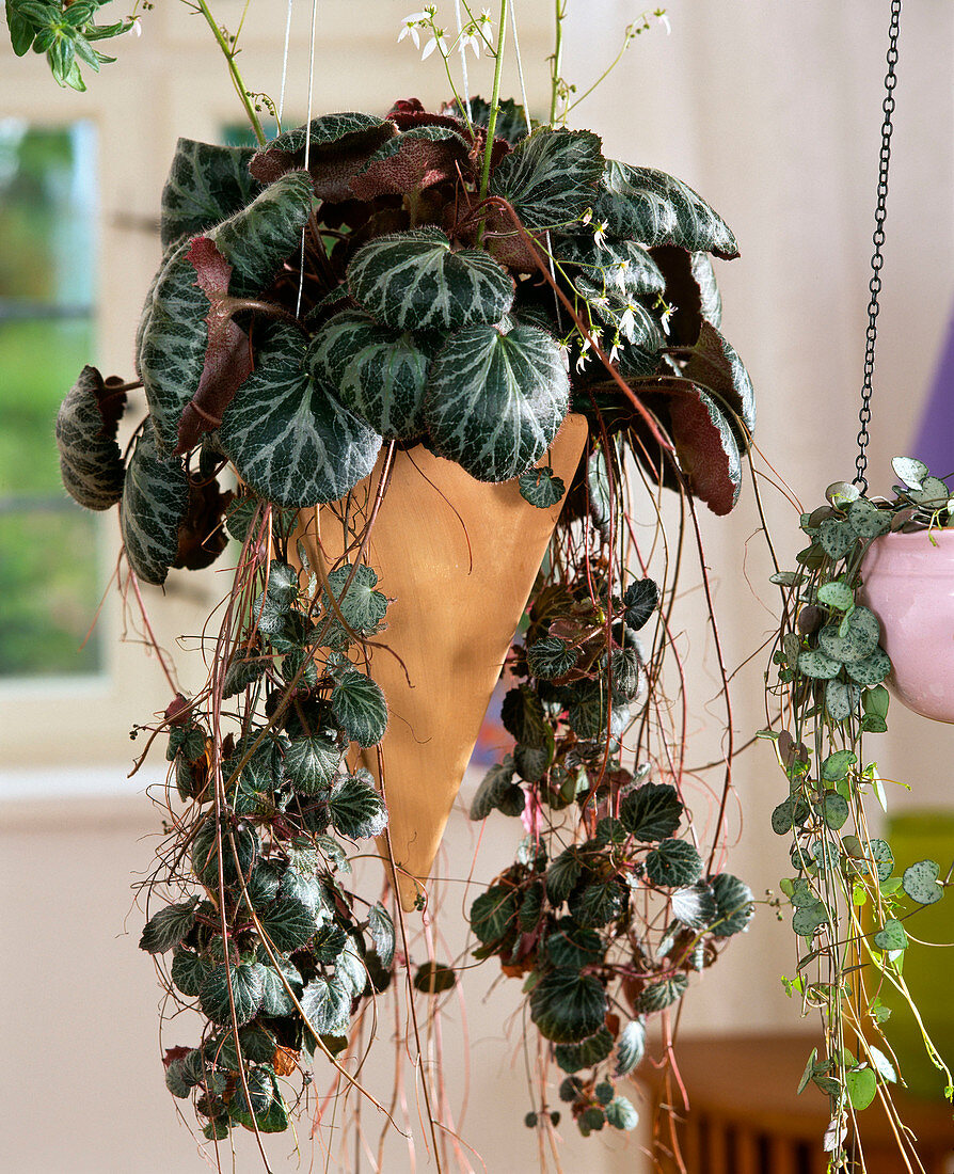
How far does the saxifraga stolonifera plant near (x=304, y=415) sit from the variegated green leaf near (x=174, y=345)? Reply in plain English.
About 2.4 inches.
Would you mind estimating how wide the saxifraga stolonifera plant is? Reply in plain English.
11.8 inches, roughly.
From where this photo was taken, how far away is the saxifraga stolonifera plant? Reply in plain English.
It's 28.0 inches away.
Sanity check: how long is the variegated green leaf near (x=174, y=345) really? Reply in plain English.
3.4 inches end to end.
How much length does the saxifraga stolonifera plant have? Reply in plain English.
close to 17.4 inches
